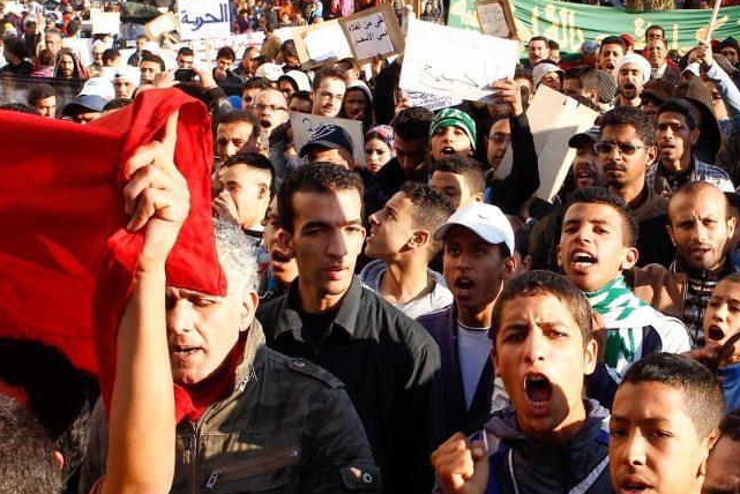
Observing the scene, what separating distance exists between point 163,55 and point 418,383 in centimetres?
1195

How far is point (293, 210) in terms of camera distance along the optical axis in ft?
16.8

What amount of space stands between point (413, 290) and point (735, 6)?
36.1 feet

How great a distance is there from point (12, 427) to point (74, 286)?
743 mm

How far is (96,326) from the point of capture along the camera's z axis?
2.58 m

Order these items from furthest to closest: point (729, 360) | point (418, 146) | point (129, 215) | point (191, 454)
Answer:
point (418, 146)
point (729, 360)
point (191, 454)
point (129, 215)

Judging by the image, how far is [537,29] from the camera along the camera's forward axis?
15.6 m

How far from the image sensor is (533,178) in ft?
26.7

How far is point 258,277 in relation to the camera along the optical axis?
383cm

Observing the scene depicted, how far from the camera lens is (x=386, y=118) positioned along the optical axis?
475 inches

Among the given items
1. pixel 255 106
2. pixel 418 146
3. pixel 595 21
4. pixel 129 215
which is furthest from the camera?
pixel 595 21

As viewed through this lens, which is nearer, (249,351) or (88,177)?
(88,177)

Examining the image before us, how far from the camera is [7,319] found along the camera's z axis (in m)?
3.13

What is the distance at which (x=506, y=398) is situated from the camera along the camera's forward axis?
448 centimetres

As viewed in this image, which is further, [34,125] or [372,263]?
[372,263]

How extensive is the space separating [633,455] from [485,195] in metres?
4.76

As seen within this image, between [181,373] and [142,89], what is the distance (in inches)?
32.2

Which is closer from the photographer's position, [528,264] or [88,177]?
[88,177]

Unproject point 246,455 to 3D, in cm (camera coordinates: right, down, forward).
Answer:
(-31, 53, 350)

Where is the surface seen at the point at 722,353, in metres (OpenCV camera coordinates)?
(1.22, 0.37, 4.69)

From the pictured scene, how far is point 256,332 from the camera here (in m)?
3.70

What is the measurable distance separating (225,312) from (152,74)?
30.7ft

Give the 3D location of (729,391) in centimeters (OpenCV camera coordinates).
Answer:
(126, 51, 477)
